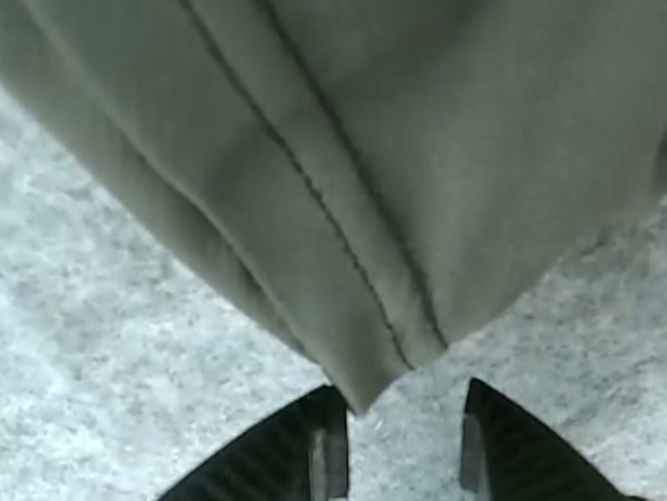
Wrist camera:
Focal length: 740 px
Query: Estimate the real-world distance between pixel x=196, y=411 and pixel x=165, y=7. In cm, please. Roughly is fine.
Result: 8
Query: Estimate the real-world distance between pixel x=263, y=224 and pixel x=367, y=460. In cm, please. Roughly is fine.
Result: 8
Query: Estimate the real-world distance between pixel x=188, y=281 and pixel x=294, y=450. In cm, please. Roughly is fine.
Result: 3
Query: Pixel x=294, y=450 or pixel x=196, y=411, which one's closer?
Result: pixel x=294, y=450
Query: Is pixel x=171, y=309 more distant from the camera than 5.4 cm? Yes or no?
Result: Yes.
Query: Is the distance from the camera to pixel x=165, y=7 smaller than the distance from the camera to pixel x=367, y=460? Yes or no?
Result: Yes.
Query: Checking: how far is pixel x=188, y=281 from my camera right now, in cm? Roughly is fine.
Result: 12
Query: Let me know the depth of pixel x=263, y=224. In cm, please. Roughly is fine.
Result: 10
